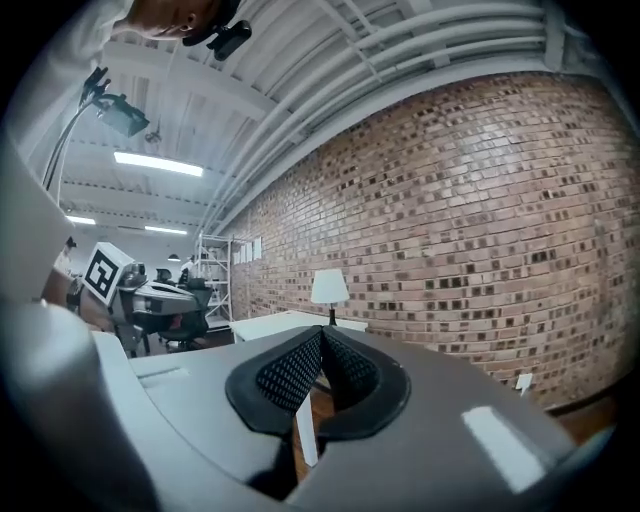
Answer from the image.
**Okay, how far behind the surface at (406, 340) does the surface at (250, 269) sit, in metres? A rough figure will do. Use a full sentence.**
From the viewpoint, the surface at (250, 269) is farther than the surface at (406, 340) by approximately 1.4 m.

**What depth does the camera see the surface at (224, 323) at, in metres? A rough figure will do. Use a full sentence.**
The camera's distance to the surface at (224, 323) comes out to 2.6 m.

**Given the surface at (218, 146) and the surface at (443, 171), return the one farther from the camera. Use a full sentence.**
From the camera's viewpoint, the farther of the surface at (218, 146) and the surface at (443, 171) is the surface at (218, 146).

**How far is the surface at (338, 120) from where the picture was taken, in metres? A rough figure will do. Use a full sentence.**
The z-distance from the camera to the surface at (338, 120) is 1.2 m.

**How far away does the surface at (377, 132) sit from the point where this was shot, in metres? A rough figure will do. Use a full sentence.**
The camera is separated from the surface at (377, 132) by 1.0 m.

